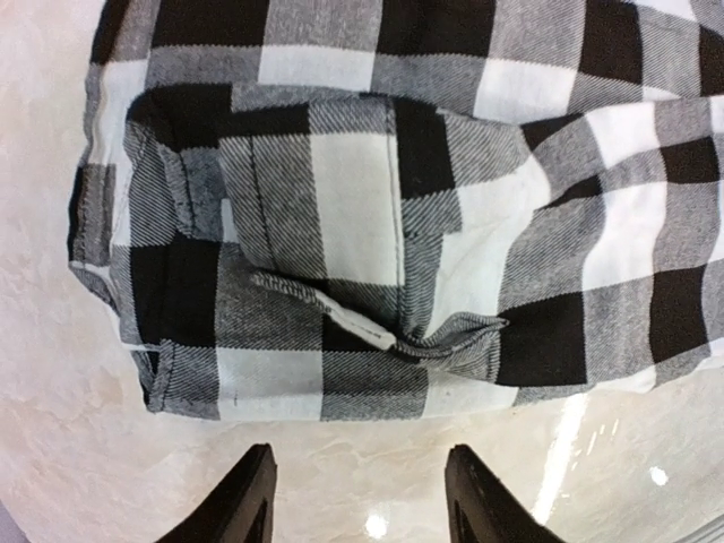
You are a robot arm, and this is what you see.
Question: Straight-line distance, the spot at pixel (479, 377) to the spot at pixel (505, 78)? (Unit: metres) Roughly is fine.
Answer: The spot at pixel (479, 377) and the spot at pixel (505, 78) sit about 0.10 metres from each other.

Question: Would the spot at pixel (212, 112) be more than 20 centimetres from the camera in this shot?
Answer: No.

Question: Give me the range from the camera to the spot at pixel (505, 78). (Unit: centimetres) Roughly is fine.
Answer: The spot at pixel (505, 78) lies at roughly 12 centimetres from the camera.

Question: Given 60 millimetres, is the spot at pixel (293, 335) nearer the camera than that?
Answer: No.

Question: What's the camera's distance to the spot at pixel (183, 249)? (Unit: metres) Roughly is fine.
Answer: From the viewpoint of this photo, the spot at pixel (183, 249) is 0.11 metres away.

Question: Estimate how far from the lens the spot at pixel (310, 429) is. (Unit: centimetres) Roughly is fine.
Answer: Relative to the camera, the spot at pixel (310, 429) sits at a depth of 16 centimetres.

